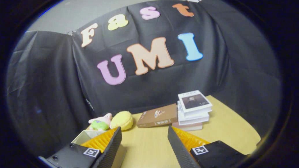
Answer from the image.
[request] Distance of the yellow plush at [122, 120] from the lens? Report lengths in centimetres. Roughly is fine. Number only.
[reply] 55
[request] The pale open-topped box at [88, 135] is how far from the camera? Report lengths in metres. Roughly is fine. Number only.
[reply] 0.33
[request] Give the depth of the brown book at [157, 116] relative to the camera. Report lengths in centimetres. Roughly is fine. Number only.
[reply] 55
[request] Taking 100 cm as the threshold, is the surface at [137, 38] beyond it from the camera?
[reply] Nope.
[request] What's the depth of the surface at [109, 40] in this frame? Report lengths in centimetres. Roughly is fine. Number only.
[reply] 82
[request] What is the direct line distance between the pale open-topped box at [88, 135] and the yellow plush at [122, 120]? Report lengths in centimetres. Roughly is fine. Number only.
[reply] 26
